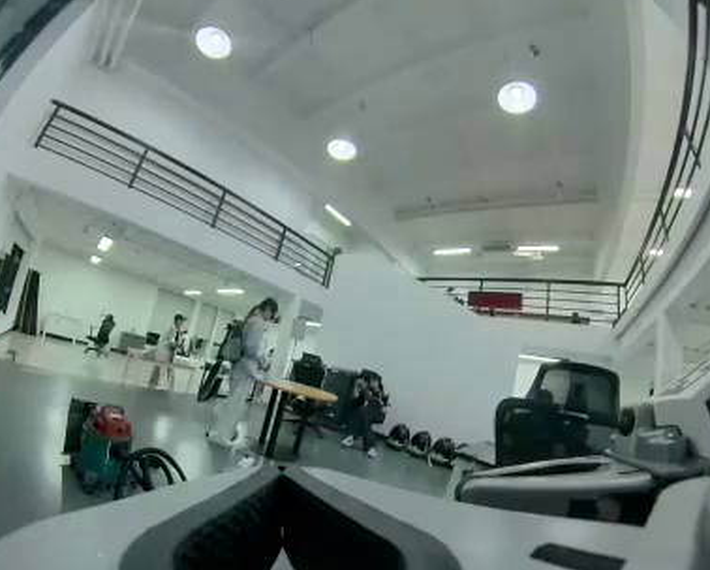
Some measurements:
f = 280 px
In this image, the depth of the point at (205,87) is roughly 438.1 centimeters.
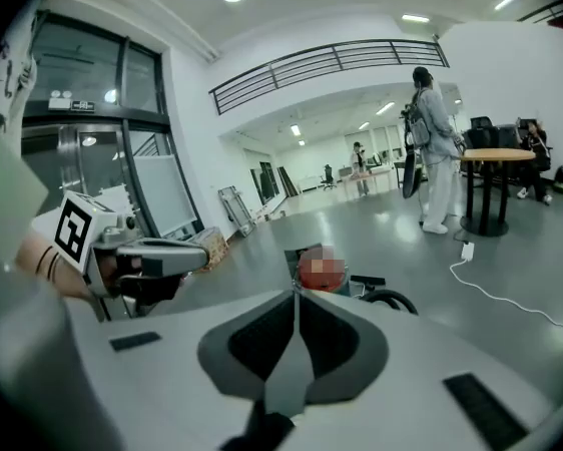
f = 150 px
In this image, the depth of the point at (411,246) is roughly 116.6 centimeters.
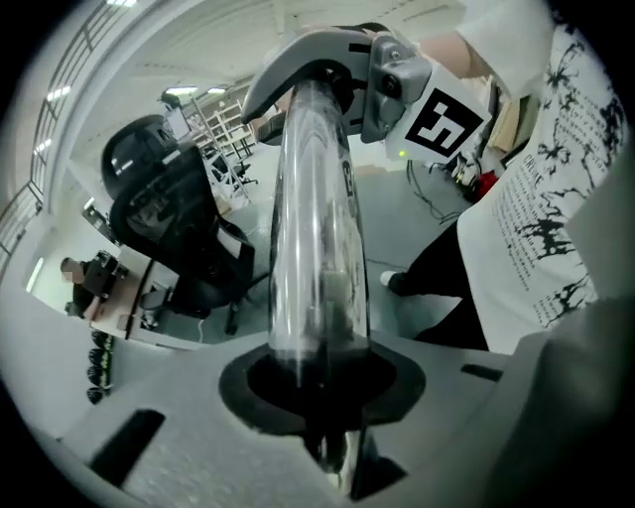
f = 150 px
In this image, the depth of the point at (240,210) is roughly 194.8 centimeters.
